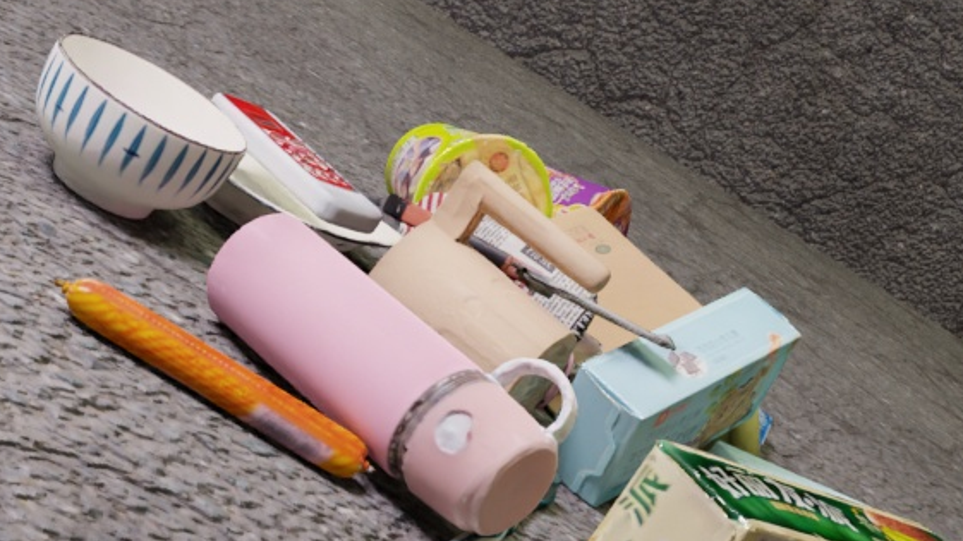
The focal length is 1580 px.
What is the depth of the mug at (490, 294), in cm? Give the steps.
Edge pixels: (409, 229), (570, 361)
True size across the view ≈ 11.7 cm
Apparent size = √((570 - 409)² + (361 - 229)²) = 208 px
Depth = focal length · true size / apparent size = 1580 · 11.7 / 208 = 88.9 cm
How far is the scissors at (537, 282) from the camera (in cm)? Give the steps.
Edge pixels: (419, 201), (674, 349)
True size across the view ≈ 17.7 cm
Apparent size = √((674 - 419)² + (349 - 201)²) = 295 px
Depth = focal length · true size / apparent size = 1580 · 17.7 / 295 = 94.8 cm
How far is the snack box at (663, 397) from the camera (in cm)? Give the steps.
Edge pixels: (557, 476), (799, 336)
True size across the view ≈ 16.6 cm
Apparent size = √((799 - 557)² + (476 - 336)²) = 280 px
Depth = focal length · true size / apparent size = 1580 · 16.6 / 280 = 93.7 cm
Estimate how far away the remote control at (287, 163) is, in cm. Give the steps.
Edge pixels: (214, 94), (371, 233)
True size across the view ≈ 13.2 cm
Apparent size = √((371 - 214)² + (233 - 94)²) = 210 px
Depth = focal length · true size / apparent size = 1580 · 13.2 / 210 = 99.3 cm
